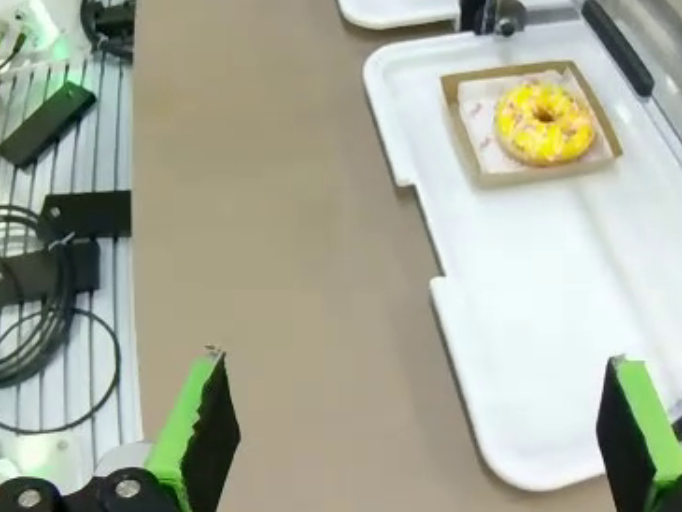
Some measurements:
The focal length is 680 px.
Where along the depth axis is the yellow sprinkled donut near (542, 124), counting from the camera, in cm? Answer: The yellow sprinkled donut near (542, 124) sits about 61cm away.
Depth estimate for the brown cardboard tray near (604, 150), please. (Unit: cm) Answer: It's roughly 62cm from the lens.
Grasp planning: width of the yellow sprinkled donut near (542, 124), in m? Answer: Best guess: 0.09m.
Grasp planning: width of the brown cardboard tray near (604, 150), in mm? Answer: 150mm, roughly.
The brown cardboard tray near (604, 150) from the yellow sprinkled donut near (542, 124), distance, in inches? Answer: approx 3in
